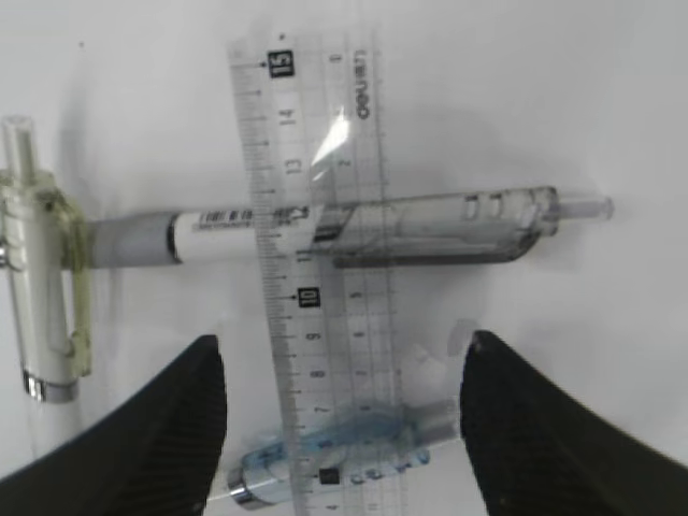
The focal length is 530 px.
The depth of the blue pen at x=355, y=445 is 13.4 cm.
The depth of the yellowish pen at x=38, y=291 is 11.4 cm.
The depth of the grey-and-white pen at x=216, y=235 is 12.1 cm.
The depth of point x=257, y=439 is 14.6 cm.
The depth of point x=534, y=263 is 12.3 cm.
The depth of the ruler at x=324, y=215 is 11.6 cm.
